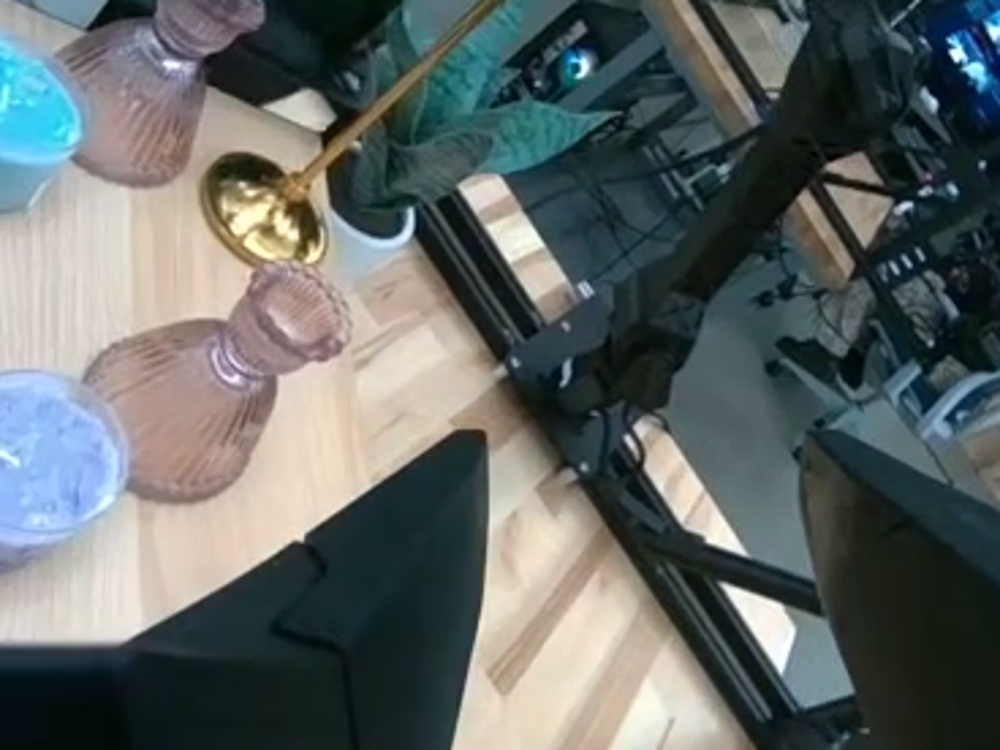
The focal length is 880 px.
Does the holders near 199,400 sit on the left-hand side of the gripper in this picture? yes
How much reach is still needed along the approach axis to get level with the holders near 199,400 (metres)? 0.187 metres ahead.
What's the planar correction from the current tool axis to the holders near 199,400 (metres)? Go 0.142 metres left and 0.076 metres down.
